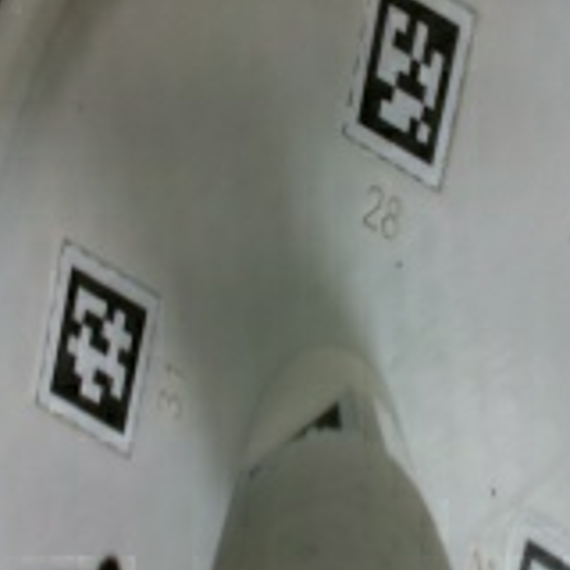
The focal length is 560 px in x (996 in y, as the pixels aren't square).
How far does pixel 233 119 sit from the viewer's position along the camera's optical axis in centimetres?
14.2

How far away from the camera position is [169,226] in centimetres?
14.5

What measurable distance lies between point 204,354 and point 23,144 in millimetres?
54

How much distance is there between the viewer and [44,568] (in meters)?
0.151

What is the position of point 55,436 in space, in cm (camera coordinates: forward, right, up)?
(14.9, -6.0, -2.2)

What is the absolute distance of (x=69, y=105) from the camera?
145 mm

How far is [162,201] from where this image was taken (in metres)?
0.145

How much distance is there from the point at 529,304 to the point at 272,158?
0.068m

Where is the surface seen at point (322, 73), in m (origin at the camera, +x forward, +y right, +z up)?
(0.141, 0.009, 0.030)

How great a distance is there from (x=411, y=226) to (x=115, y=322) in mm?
77

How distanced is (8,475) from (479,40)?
0.445 ft

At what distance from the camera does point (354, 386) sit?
0.432ft

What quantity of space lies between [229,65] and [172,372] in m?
0.046

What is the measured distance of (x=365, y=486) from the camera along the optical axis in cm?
8.1

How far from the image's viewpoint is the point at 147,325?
14.6 cm

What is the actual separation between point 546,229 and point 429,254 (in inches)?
1.15

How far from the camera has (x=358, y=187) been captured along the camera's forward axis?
0.465 ft

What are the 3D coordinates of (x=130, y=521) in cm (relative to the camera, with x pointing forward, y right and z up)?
(14.9, -4.1, -3.5)
